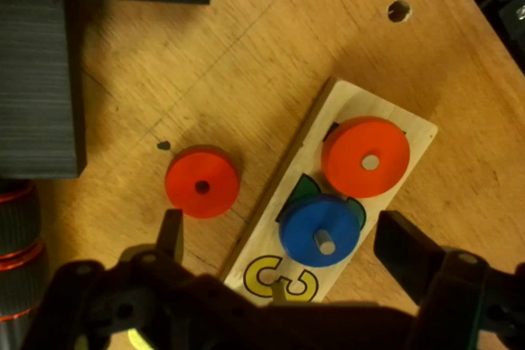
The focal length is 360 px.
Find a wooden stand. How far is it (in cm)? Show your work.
Position in the image: (261, 265)
Edge pixels: (276, 173), (370, 229)
Apparent span = √((370 - 276)² + (229 - 173)²) = 109 px
Real span ≈ 5.5 cm
Distance from the camera = focal length · real span / apparent span = 360 · 5.5 / 109 = 18.2 cm
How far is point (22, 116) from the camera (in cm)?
13.8
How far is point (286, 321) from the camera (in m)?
0.081
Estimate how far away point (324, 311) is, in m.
0.093
